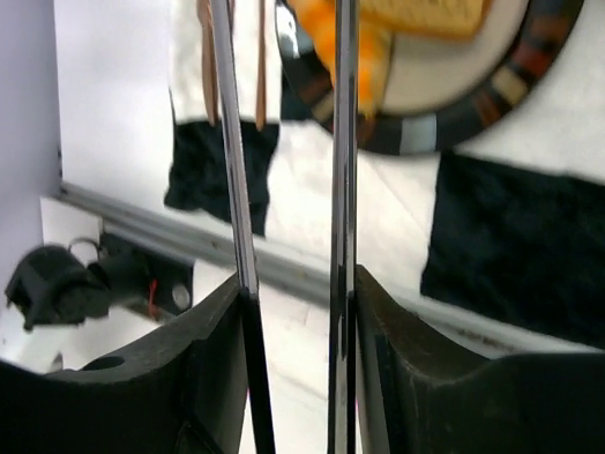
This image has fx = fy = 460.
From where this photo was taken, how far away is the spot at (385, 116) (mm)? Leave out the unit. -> 330
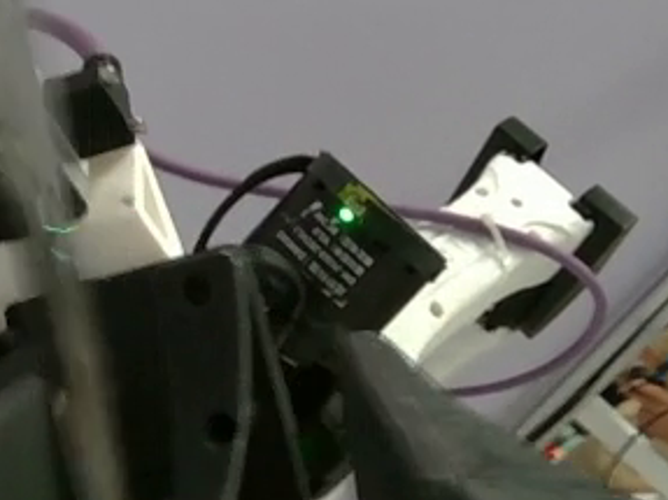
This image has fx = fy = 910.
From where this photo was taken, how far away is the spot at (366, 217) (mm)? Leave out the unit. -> 297
